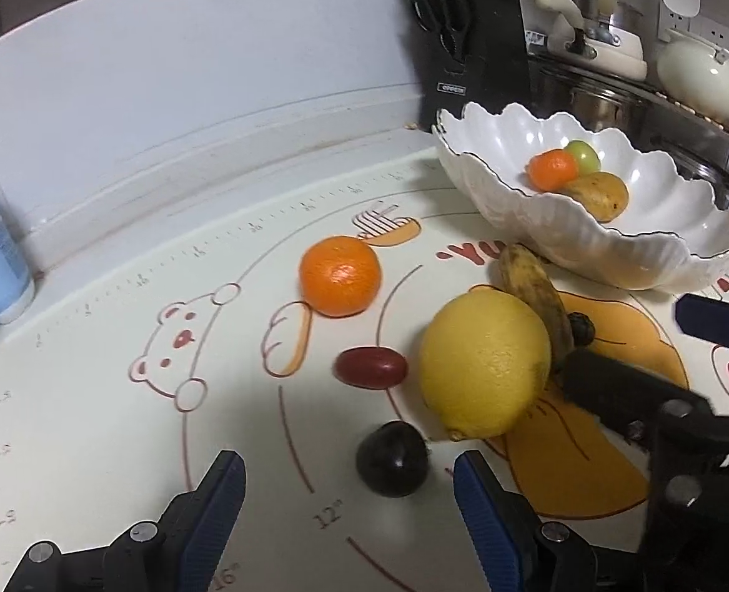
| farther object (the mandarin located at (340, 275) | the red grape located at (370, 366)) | The mandarin. |
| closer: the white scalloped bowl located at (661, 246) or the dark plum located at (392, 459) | The dark plum. |
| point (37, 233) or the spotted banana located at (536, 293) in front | The spotted banana located at (536, 293). |
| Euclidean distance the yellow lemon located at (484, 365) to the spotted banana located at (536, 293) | 8.2 centimeters. |
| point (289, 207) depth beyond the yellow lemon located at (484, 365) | 19.2 centimeters. |
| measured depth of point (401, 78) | 47.7 centimeters. |
